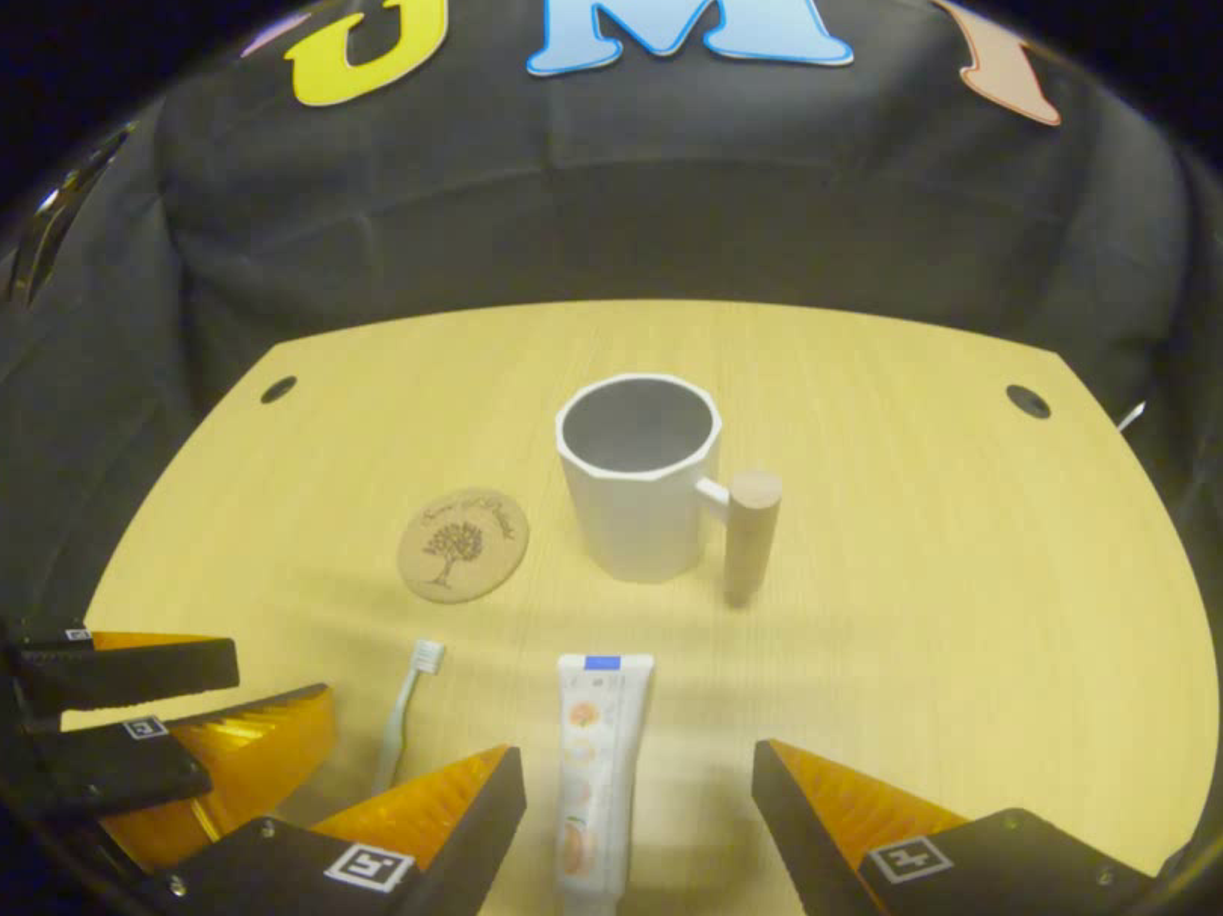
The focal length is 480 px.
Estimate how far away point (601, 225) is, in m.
0.416
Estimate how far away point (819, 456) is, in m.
0.319
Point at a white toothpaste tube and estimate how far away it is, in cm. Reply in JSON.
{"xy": [597, 783], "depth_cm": 18.6}
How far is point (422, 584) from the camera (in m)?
0.273
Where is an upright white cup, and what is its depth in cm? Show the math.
Position in the image: (640, 479)
Endpoints: (563, 463), (777, 500)
Size in the image = √((777 − 563)² + (500 − 463)²) = 217 px
Physical size ≈ 8.9 cm
Depth = focal length × physical size / size in the image = 480 × 8.9 / 217 = 19.7 cm
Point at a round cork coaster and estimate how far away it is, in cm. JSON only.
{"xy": [462, 545], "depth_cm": 28.7}
